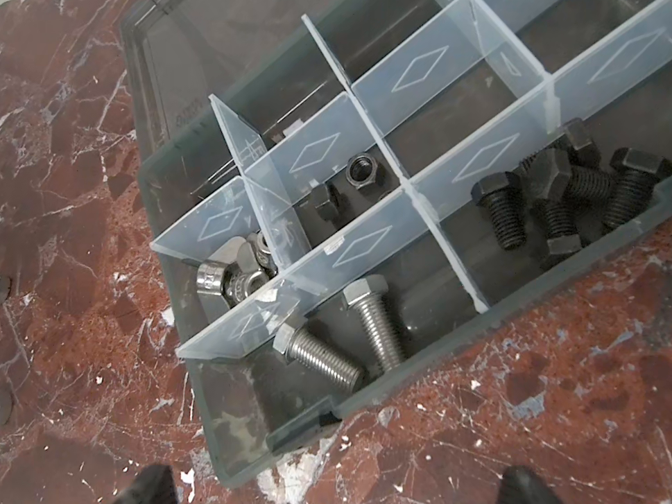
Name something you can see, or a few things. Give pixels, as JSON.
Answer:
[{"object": "smoky-grey translucent plastic organiser box", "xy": [245, 449]}]

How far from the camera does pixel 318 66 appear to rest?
0.304m

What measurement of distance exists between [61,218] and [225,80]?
0.640 ft

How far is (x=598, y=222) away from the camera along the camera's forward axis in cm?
22.6

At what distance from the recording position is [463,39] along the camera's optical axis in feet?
0.814

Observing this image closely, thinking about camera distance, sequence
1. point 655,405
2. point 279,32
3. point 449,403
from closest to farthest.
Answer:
1. point 655,405
2. point 449,403
3. point 279,32

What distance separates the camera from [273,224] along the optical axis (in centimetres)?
25.1

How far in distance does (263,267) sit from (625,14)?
0.236 m

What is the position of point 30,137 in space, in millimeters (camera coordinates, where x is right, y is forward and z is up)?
(-318, 475, 112)

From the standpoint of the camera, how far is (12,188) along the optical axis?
464 millimetres

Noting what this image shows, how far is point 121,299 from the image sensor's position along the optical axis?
35.9cm

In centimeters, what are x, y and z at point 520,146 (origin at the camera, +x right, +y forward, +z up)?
(9.0, 22.9, 4.9)

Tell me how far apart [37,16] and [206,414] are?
52.9 cm

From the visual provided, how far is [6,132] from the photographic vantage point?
0.499 meters

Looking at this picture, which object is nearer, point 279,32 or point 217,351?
point 217,351

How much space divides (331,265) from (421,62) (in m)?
0.113

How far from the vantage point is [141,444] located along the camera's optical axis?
0.320 metres

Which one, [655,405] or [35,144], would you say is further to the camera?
[35,144]
